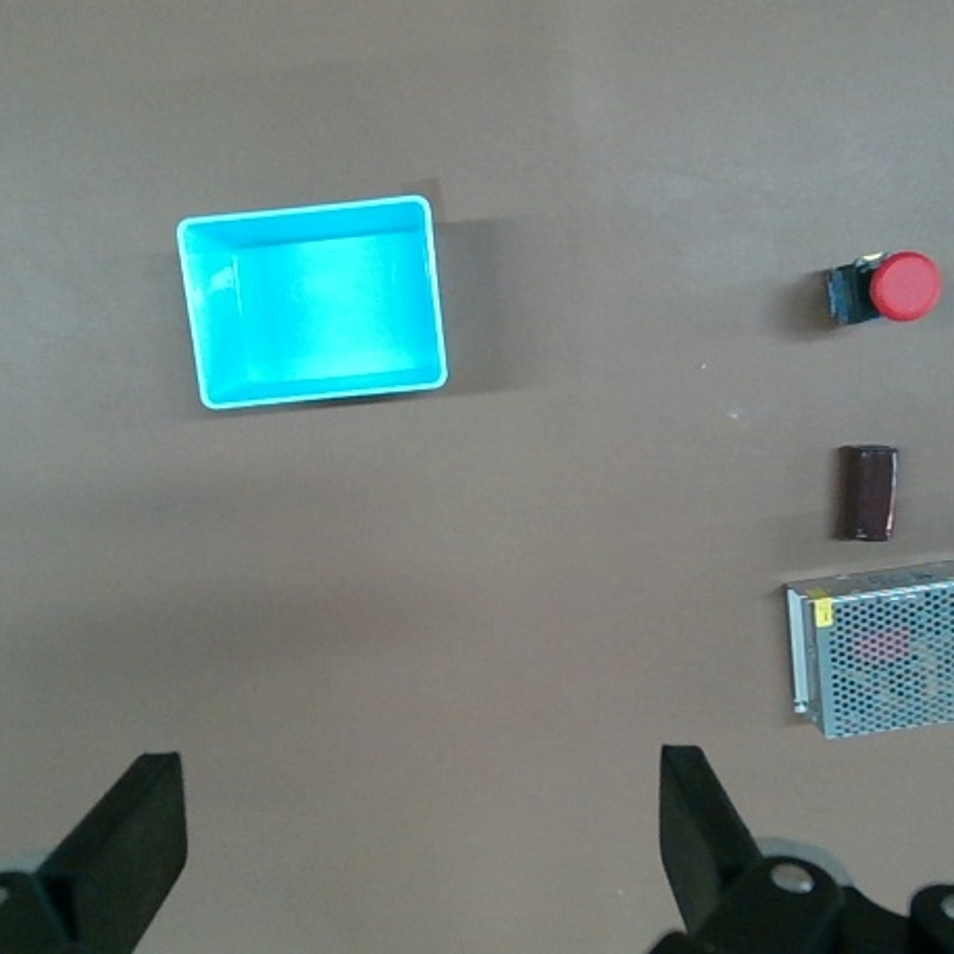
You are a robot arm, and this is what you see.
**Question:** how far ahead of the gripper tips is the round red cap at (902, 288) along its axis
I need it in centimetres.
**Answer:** about 30.2 centimetres

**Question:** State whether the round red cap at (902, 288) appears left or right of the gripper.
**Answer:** right

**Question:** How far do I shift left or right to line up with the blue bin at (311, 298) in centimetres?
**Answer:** 9.9 centimetres left

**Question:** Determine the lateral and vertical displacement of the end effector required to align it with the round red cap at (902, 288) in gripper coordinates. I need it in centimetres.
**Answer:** 25.0 centimetres right, 13.5 centimetres up

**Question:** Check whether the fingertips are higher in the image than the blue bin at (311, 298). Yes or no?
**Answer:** no

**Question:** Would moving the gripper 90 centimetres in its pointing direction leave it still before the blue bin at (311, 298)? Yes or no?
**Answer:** no

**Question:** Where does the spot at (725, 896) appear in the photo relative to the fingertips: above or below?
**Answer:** below

